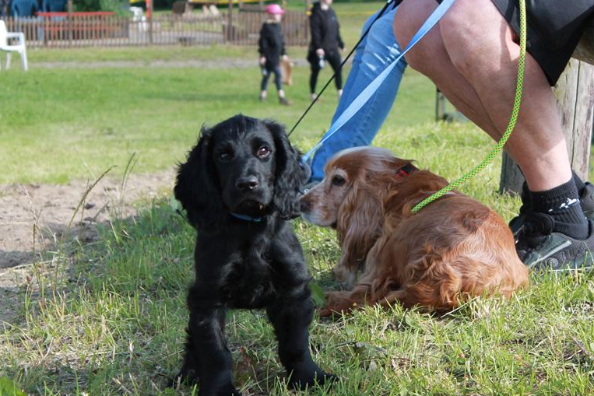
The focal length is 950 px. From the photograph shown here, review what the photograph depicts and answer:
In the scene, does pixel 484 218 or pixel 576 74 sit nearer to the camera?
pixel 484 218

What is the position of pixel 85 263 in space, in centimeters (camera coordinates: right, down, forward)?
(-115, 35, 516)

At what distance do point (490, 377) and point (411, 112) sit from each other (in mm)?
13235

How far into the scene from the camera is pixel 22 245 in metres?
5.76

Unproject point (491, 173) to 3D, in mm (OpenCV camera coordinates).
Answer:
(1376, -176, 6748)

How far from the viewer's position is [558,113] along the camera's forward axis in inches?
157

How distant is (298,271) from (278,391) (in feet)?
1.41

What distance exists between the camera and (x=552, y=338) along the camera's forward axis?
3490mm

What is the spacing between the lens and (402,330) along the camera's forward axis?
12.4 feet

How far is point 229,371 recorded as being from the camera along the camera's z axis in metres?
3.19

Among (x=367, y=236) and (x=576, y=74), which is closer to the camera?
(x=367, y=236)

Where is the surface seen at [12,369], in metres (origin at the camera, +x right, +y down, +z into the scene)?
(-1.05, 0.63, 3.49)

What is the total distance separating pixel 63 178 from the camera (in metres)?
8.41

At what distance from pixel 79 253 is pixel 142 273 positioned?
34.1 inches

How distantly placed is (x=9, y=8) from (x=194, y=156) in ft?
99.6

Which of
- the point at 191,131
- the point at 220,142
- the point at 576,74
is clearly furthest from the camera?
the point at 191,131

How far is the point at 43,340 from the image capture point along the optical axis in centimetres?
383

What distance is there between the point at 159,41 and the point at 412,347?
1064 inches

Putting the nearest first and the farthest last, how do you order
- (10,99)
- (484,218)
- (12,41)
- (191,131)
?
(484,218) < (191,131) < (10,99) < (12,41)

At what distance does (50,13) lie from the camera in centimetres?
2838

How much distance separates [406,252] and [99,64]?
804 inches

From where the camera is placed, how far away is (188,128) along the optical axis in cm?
1320
